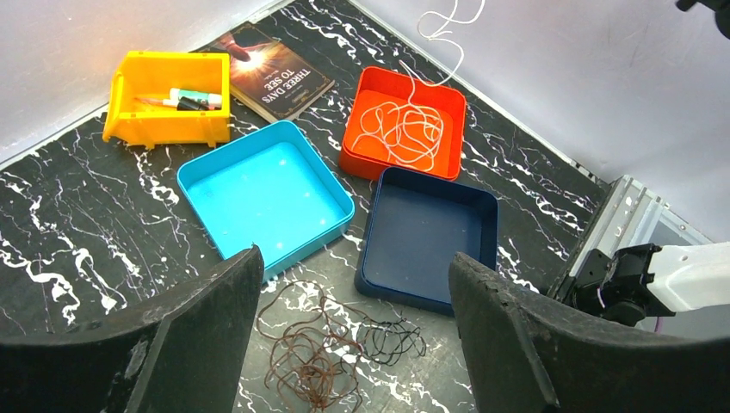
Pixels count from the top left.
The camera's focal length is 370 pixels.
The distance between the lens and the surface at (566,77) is 0.639 m.
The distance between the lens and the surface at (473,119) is 0.696 m.
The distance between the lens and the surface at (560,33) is 0.599 m.
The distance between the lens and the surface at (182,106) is 0.568 m.
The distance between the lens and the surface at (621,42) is 0.553 m.
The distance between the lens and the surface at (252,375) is 0.455 m.
